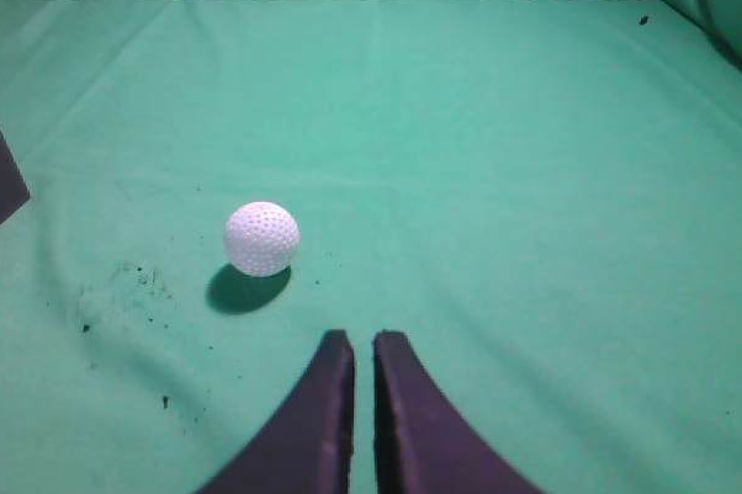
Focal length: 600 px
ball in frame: yes
